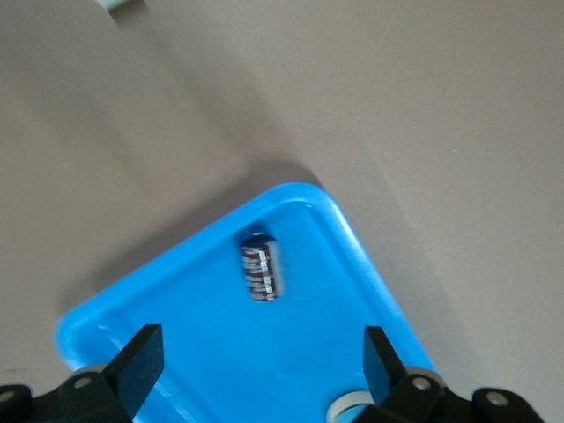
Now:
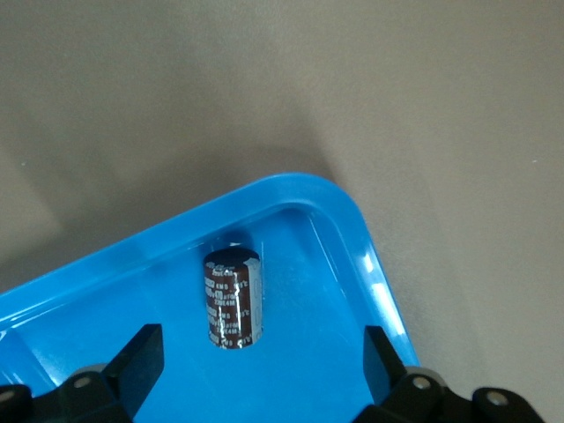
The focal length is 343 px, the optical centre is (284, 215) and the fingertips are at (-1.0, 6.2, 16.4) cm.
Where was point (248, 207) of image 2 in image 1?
[263, 208]
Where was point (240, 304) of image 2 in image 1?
[266, 271]
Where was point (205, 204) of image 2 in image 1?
[237, 210]
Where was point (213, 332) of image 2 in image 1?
[251, 292]
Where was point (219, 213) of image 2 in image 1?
[246, 214]
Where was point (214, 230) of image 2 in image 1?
[242, 226]
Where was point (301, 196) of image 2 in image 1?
[297, 196]
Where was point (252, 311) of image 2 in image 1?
[275, 275]
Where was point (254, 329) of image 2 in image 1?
[278, 287]
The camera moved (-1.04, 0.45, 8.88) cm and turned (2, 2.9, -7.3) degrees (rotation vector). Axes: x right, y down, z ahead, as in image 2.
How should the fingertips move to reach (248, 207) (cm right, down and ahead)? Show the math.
Match in image 1: (263, 208)
Lens distortion: small
Corrected for the turn = (263, 208) rotated by (-2, -2.9, 7.3) degrees = (246, 216)
Parallax in y = 216 - 207 = 9 px, too small to triangulate
Estimated depth ≈ 15.4 cm
Right of the camera = (x - centre x) × depth / focal length = (248 - 284) × 15.4 / 343 = -1.6 cm
Down from the camera = (y - centre y) × depth / focal length = (207 - 215) × 15.4 / 343 = -0.4 cm
Offset = (right, down, depth) - fingertips = (-1.6, -0.4, 15.4) - (-1.0, 6.2, 16.4) = (-0.6, -6.6, -1.0) cm
Between the fingers? no
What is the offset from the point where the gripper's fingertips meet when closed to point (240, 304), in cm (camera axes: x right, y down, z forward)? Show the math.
Match in image 1: (266, 271)
Lens distortion: small
Corrected for the turn = (266, 271) rotated by (-2, -2.9, 7.3) degrees = (241, 280)
Parallax in y = 280 - 304 = -24 px
Pixels from centre = 280 - 215 = 65 px
Depth = (focal length × move down - pixels from centre × move ahead) / parallax = (343 × 0.45 - 65 × 8.88) / (-24) = (154.35 - 577.2) / (-24) = -422.85 / (-24) = 17.6 cm
Right of the camera = (x - centre x) × depth / focal length = (240 - 284) × 17.6 / 343 = -2.3 cm
Down from the camera = (y - centre y) × depth / focal length = (304 - 215) × 17.6 / 343 = 4.6 cm
Offset = (right, down, depth) - fingertips = (-2.3, 4.6, 17.6) - (-1.0, 6.2, 16.4) = (-1.3, -1.6, 1.2) cm
Between the fingers? maybe
